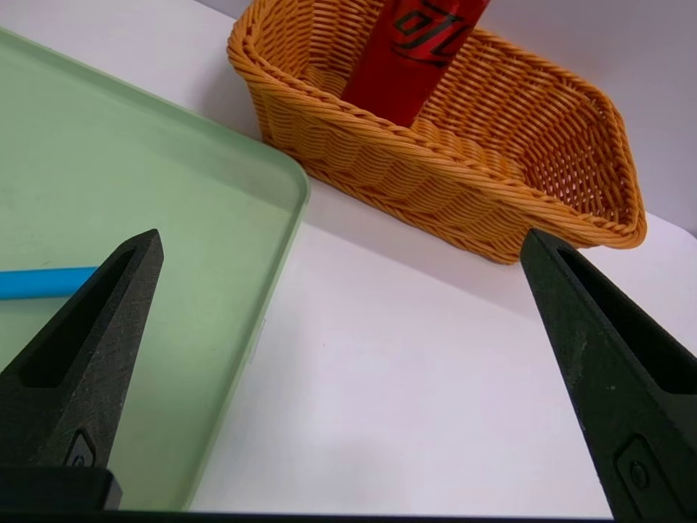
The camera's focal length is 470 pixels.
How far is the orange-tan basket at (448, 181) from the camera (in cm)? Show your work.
Physical span ≈ 29.2 cm
Opposite edges: (235, 24), (646, 224)
Span in pixels = √((646 - 235)² + (224 - 24)²) = 457 px
Depth = focal length × physical span / span in pixels = 470 × 29.2 / 457 = 30.0 cm
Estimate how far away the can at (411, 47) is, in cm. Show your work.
Physical span ≈ 5.3 cm
Opposite edges: (373, 27), (447, 67)
Span in pixels = √((447 - 373)² + (67 - 27)²) = 84 px
Depth = focal length × physical span / span in pixels = 470 × 5.3 / 84 = 29.7 cm
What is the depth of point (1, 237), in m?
0.259
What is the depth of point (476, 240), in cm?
35.2
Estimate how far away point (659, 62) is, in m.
0.385
